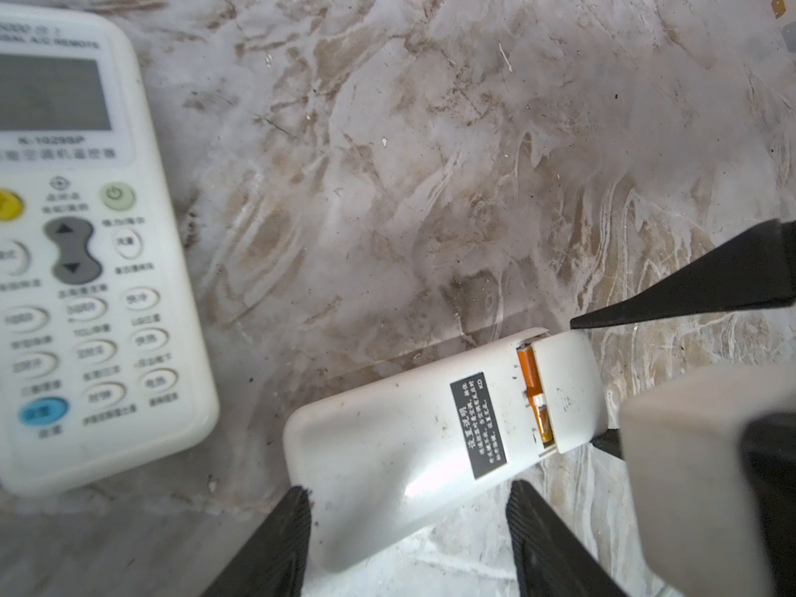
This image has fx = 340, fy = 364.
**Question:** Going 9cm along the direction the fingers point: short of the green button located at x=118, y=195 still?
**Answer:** no

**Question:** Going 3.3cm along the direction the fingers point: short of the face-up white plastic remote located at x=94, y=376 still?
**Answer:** no

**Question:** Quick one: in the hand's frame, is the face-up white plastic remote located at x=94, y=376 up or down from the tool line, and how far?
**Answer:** 3.2cm up

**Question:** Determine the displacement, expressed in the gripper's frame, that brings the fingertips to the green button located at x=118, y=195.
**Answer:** 8.4cm to the left / 7.3cm up / 4.3cm forward

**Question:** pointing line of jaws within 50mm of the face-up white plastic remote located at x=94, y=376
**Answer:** no

